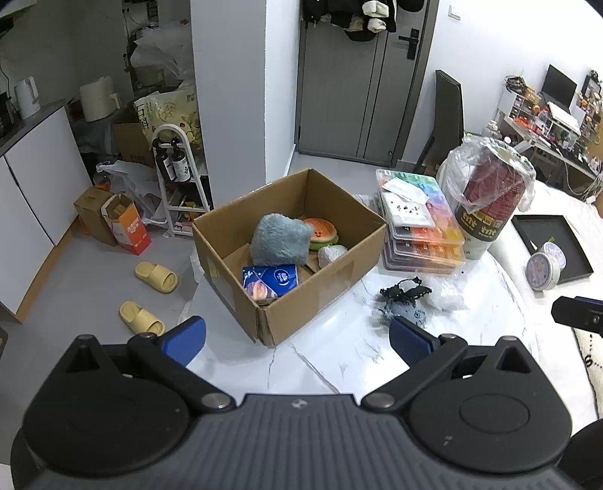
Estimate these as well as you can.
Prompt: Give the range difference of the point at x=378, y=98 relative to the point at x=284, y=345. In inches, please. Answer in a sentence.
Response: The point at x=378, y=98 sits 48 in further back.

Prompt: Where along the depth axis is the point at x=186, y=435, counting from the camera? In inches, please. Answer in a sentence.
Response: It's roughly 2 in from the lens.

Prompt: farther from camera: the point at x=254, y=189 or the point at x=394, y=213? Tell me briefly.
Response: Probably the point at x=254, y=189.

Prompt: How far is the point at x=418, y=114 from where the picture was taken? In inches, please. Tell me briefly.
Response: 62 in.

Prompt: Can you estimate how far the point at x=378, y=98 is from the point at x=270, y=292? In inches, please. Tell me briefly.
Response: About 67 in, straight-line.

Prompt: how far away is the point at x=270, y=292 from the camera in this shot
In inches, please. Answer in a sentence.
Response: The depth is 14 in.

